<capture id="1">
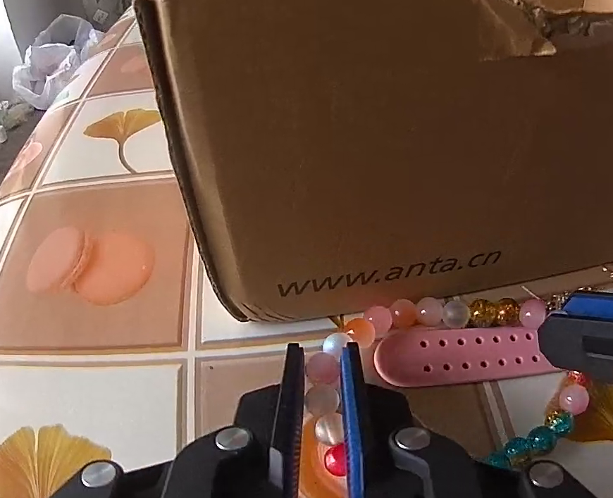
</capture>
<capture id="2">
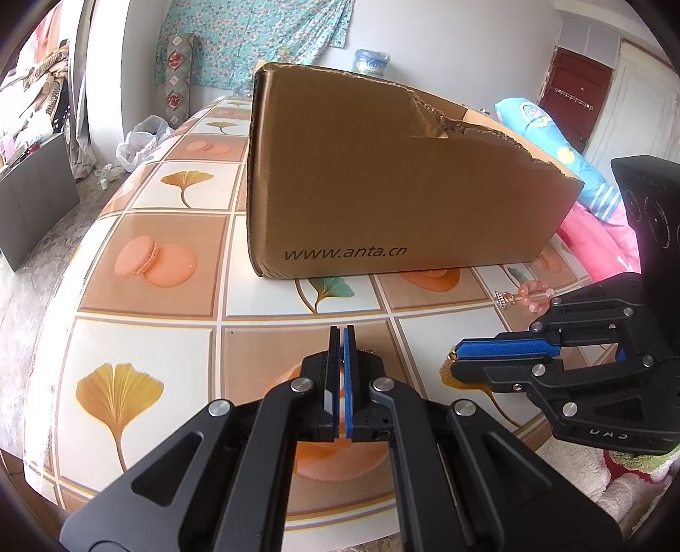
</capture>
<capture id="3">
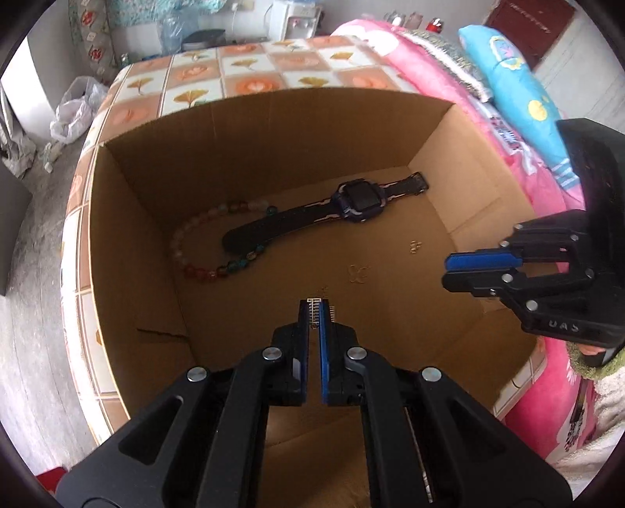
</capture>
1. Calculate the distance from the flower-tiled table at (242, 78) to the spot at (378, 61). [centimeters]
Roughly 27.7cm.
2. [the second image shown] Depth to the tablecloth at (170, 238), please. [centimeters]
Roughly 15.0cm.
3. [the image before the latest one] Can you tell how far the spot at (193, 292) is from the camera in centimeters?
Roughly 12.9cm.
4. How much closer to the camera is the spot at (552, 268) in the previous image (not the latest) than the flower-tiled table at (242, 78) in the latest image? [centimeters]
5.3cm.
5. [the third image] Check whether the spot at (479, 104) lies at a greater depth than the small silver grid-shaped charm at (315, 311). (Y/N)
Y.
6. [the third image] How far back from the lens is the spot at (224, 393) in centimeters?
Roughly 6.5cm.
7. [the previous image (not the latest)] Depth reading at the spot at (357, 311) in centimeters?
Roughly 14.8cm.
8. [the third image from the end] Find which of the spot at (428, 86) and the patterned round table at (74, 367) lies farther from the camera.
The patterned round table at (74, 367).
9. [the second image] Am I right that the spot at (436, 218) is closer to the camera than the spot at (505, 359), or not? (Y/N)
N.
